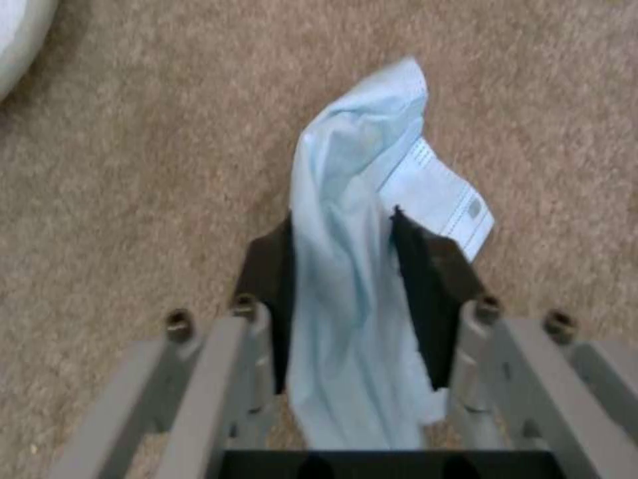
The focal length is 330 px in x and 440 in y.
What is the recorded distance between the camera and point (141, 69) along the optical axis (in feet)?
0.51

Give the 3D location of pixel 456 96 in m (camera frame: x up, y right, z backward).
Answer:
(0.054, 0.067, -0.160)

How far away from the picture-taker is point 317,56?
0.16 m

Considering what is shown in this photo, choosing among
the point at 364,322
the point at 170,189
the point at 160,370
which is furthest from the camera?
the point at 170,189

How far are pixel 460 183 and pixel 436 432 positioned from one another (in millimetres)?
83

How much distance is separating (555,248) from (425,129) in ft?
0.24

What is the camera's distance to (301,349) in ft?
0.40

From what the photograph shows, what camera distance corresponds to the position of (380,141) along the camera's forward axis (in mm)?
136

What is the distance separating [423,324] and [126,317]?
12.8 cm

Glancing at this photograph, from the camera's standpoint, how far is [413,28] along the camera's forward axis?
0.16m

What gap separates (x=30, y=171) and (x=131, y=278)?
0.06 m

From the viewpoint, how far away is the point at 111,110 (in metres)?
0.15

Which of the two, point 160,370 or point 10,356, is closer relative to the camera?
point 160,370

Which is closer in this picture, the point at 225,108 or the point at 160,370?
the point at 160,370

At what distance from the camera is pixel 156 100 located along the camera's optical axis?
0.15 metres

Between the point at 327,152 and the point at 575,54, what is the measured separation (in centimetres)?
13.9

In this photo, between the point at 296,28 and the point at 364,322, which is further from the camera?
the point at 296,28

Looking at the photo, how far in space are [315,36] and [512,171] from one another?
10.9cm

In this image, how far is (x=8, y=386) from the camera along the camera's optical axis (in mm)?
137

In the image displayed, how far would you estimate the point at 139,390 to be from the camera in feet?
0.21

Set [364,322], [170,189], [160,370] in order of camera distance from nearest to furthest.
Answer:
[160,370] < [364,322] < [170,189]

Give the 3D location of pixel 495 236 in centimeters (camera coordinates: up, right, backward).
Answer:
(0.2, 8.2, -15.2)

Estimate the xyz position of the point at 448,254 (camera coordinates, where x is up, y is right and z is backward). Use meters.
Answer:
(-0.003, 0.039, -0.098)
